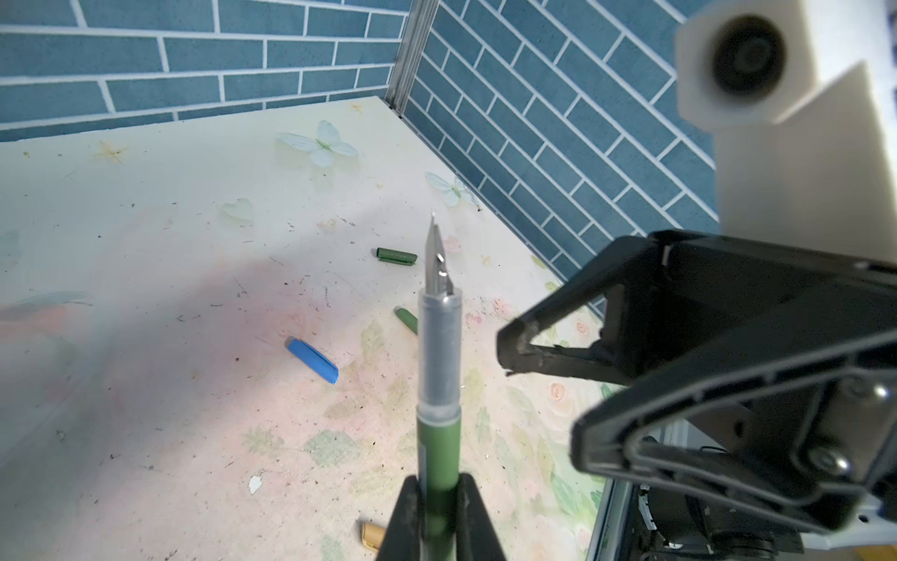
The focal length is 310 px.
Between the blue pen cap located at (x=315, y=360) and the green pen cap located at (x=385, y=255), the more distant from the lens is the green pen cap.
